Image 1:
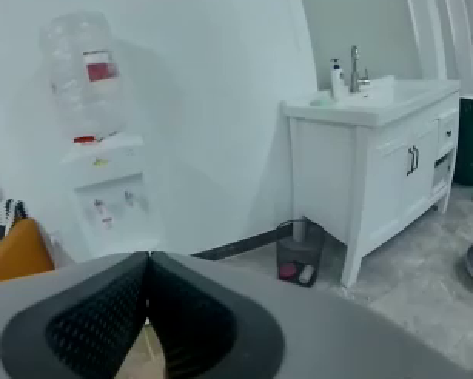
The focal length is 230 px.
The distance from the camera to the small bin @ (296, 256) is 119.7 cm.
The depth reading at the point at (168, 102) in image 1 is 94.2 cm.
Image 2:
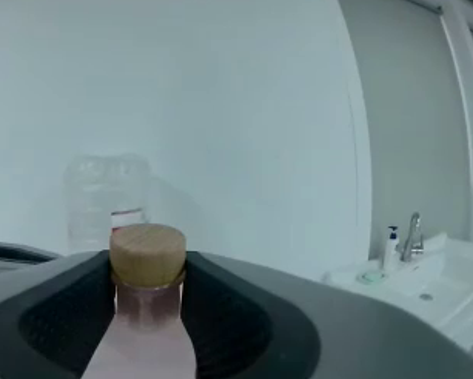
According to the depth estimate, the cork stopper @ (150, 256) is 9.1 cm from the camera.
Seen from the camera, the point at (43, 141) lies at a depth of 69.6 cm.
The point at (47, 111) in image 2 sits 68.5 cm from the camera.
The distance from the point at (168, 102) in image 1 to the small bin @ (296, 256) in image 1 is 95.7 cm.
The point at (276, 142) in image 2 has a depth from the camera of 97.4 cm.
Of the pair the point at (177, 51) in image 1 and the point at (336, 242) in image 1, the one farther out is the point at (336, 242) in image 1.
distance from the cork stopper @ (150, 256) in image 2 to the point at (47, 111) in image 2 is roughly 99.1 cm
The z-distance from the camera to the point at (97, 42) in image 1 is 56.3 cm.
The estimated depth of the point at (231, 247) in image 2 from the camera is 95.8 cm.
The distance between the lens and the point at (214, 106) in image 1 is 103.6 cm.
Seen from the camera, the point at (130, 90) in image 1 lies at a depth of 85.3 cm.
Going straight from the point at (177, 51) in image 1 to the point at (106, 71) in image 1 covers 38.6 cm.
